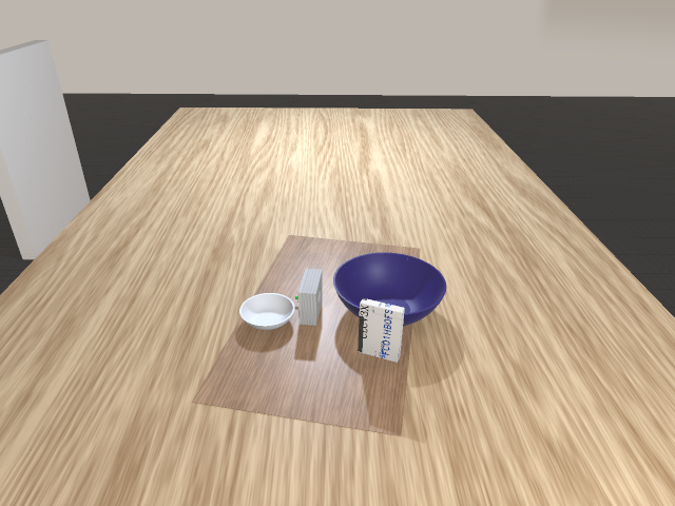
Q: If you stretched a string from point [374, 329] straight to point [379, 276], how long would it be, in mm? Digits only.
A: 180
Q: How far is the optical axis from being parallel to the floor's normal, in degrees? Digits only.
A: 60
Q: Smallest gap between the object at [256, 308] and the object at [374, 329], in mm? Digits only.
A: 113
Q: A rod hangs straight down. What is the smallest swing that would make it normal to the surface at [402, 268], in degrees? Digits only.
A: 60
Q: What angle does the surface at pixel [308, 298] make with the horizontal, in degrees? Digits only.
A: 88
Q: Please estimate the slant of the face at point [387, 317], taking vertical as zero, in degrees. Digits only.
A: 0
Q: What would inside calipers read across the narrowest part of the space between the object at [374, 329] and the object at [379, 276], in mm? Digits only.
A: 12
